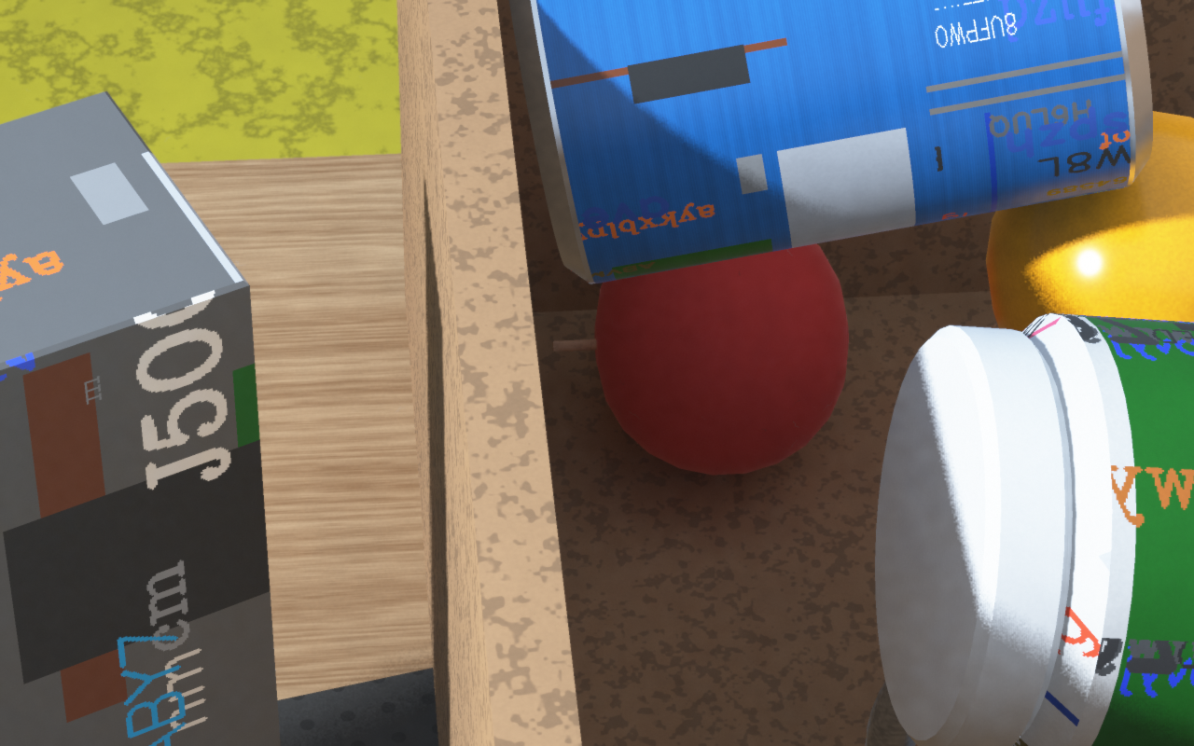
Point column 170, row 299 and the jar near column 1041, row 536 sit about 15 cm from each other.
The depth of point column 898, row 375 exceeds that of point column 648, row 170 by 24 cm.
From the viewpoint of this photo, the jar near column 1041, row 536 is 58 cm away.
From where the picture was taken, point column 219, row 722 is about 66 cm away.
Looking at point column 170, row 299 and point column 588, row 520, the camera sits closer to point column 170, row 299.
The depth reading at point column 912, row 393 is 63 cm.
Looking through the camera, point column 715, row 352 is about 80 cm away.
